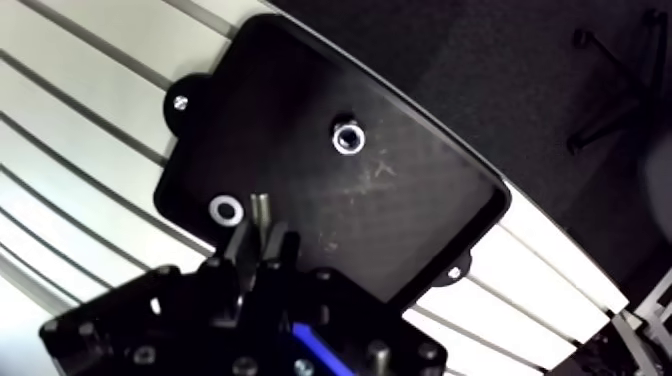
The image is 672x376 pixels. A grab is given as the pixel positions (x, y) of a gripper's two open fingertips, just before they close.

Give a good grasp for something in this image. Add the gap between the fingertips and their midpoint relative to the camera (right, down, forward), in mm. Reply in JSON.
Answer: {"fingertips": [[316, 134], [380, 129]], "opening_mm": 38, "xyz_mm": [10, -40, 227]}

